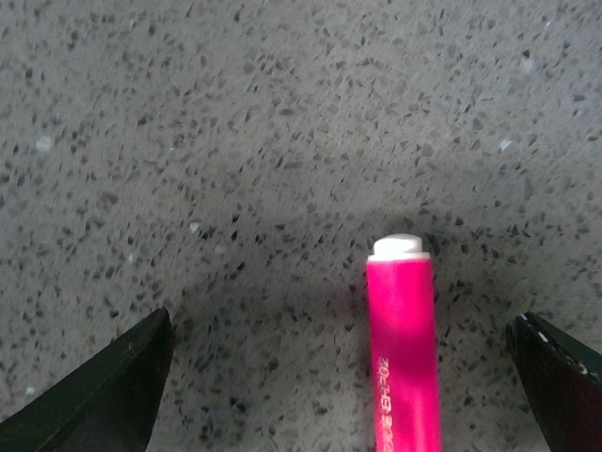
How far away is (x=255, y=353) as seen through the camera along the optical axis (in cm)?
10.4

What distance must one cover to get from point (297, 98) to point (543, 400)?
98mm

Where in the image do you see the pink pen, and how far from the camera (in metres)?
[404, 348], 0.089 metres

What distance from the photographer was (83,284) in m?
0.104

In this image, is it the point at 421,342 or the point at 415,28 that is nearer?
the point at 421,342

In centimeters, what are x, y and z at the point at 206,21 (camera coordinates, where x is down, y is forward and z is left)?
(-6.3, 11.0, 2.5)

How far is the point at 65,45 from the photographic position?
0.109 metres

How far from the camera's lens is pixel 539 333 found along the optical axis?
0.285 ft

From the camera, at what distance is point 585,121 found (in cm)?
10.9

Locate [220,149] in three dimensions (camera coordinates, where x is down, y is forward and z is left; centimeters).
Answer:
(-2.3, 10.7, 2.0)

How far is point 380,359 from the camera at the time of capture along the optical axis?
0.301 ft

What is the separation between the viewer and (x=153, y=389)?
8.9cm

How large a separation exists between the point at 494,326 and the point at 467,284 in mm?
14

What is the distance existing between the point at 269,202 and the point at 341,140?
26mm

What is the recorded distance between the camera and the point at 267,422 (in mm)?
103

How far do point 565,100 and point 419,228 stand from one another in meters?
0.055
